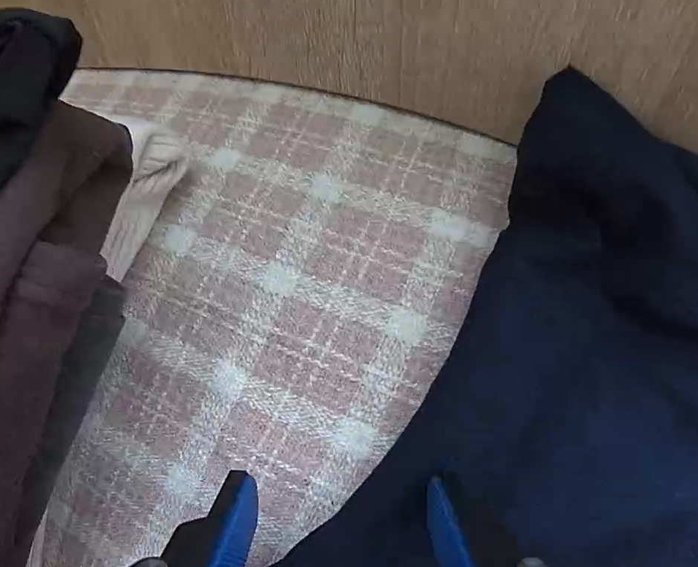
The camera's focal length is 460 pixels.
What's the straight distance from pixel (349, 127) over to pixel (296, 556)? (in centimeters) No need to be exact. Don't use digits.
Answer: seventeen centimetres
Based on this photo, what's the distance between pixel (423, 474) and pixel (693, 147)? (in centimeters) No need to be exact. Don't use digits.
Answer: sixteen centimetres
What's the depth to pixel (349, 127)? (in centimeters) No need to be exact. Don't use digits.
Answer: nineteen centimetres
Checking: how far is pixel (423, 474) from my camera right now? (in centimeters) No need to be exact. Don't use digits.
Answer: twelve centimetres
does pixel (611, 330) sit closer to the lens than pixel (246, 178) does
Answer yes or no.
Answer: yes
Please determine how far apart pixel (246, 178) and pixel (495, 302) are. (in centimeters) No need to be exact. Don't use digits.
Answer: eleven centimetres
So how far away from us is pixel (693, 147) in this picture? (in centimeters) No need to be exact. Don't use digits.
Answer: fourteen centimetres
